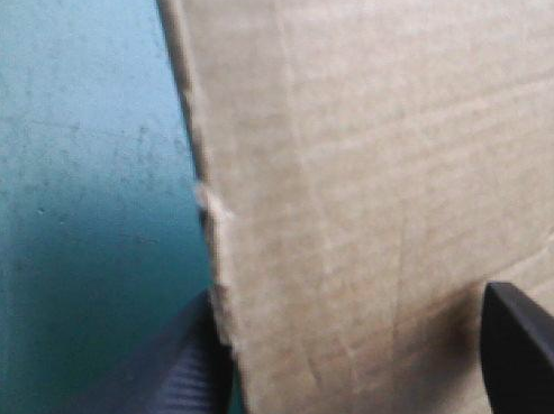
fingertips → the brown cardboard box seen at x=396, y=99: 2.0 inches
